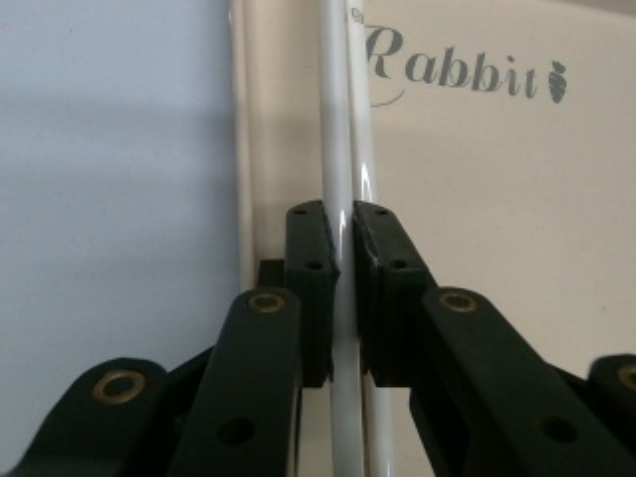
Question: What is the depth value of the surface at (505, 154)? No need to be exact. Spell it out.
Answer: six inches

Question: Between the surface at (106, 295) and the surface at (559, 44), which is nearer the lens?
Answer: the surface at (106, 295)

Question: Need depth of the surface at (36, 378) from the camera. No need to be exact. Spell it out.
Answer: four inches

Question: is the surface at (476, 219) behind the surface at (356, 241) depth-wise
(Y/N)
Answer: Y

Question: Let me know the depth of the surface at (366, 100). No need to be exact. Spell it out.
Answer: five inches

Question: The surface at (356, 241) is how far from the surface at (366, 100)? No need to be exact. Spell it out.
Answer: two inches

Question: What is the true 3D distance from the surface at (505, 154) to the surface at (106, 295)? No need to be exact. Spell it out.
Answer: five inches

